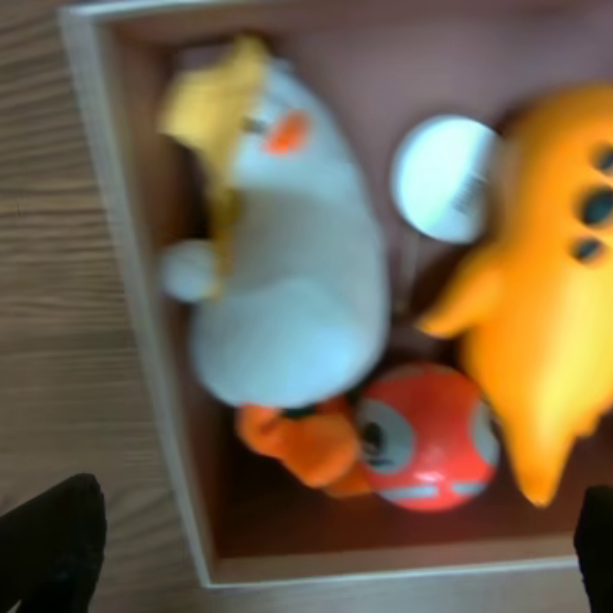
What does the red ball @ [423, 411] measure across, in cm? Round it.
That'd be about 5 cm.

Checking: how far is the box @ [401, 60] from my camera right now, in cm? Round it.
Around 22 cm.

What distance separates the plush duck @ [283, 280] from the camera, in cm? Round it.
Roughly 19 cm from the viewpoint.

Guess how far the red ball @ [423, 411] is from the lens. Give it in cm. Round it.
I'd estimate 20 cm.

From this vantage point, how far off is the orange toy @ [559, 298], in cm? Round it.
Its depth is about 19 cm.

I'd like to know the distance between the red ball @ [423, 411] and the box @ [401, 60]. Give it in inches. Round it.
Approximately 6 in.

